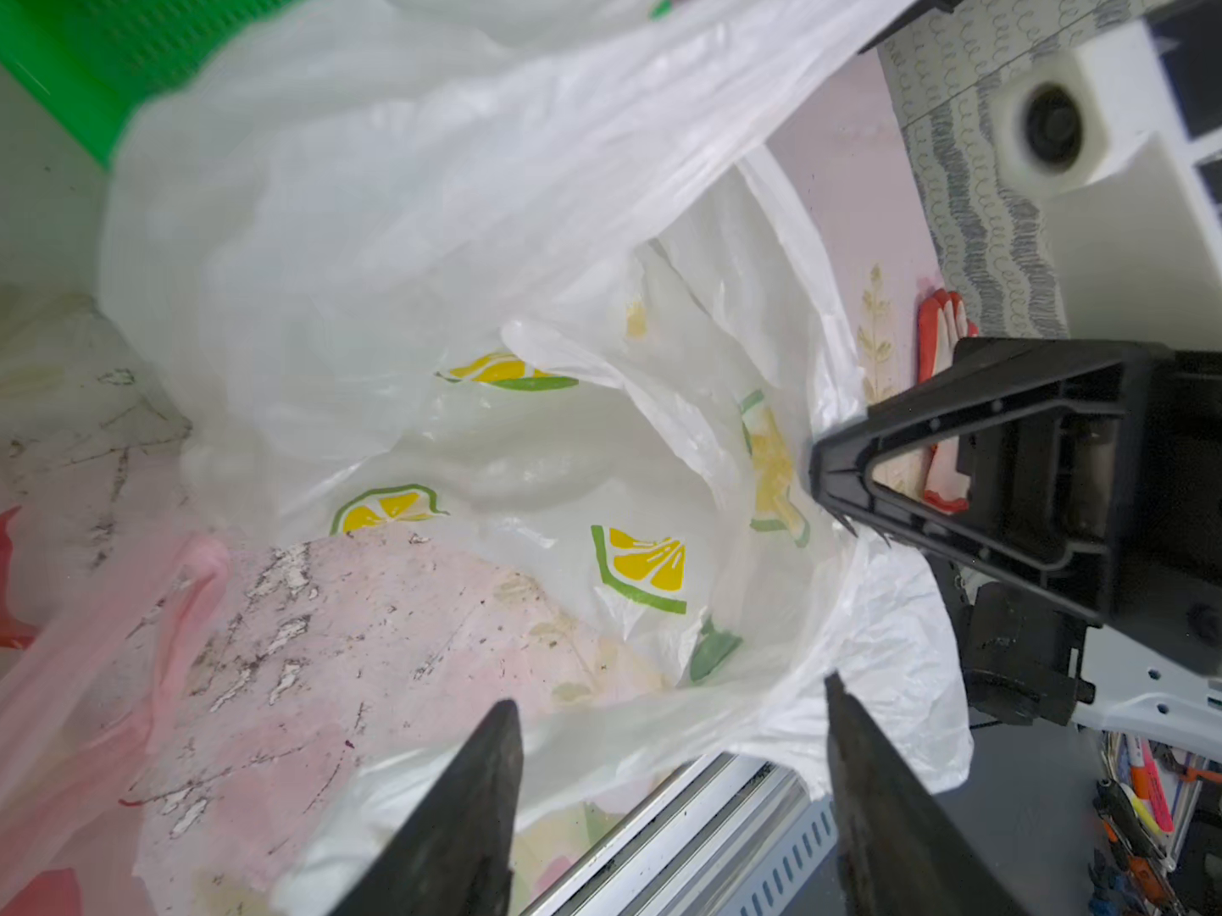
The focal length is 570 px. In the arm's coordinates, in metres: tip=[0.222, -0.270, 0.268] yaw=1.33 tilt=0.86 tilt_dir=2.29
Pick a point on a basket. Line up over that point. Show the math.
Basket: at (102, 3)
Where the gripper would land: (407, 597)
Error right in the picture ≈ -0.150 m
Error up in the picture ≈ 0.251 m
Picture right, in the arm's axes = (cos(yaw), sin(yaw)) = (cos(1.33), sin(1.33)) = (0.238, 0.971)
Picture up, in the arm's axes = (-sin(yaw), cos(yaw)) = (-0.971, 0.238)
Move = error right × picture right + error up × picture up = -0.150 × (0.238, 0.971) + 0.251 × (-0.971, 0.238) = (-0.279, -0.086) m
New position = tip + move = (0.222, -0.270) + (-0.279, -0.086) = (-0.057, -0.356) m
Length of the move = √((-0.279)² + (-0.086)²) = 0.292 m
Already lined up (within 0.02 m)? 0.292 ≥ 0.02, so no
